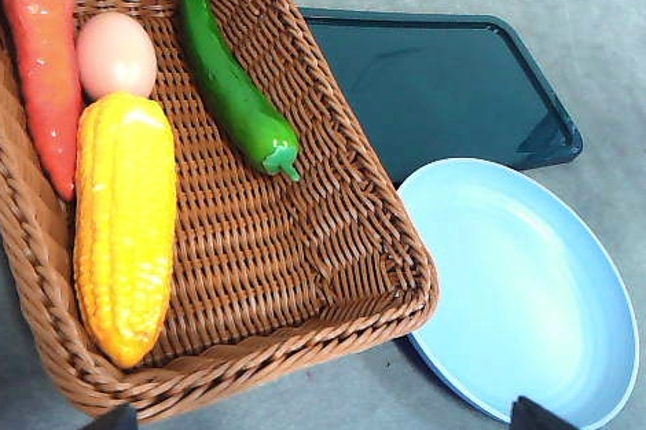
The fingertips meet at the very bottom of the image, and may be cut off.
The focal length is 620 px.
does the red-orange carrot fall within 20 centimetres of gripper tips
Answer yes or no.
=> no
Need the left-right offset of the long green pepper wrt the fingertips. (in cm) Roughly is fine. Say it as you would aloud.
=> six centimetres left
Are the jaws nearer the brown wicker basket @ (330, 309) or the plate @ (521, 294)?
=> the brown wicker basket
Give me the fingertip distance to the ridged orange-yellow corn. (in cm) Roughly is fine. Say it as you would aloud.
=> eighteen centimetres
How much farther forward along the gripper's axis is the long green pepper than the fingertips, in cm? Roughly is fine. Say it as you would aloud.
=> twenty-eight centimetres
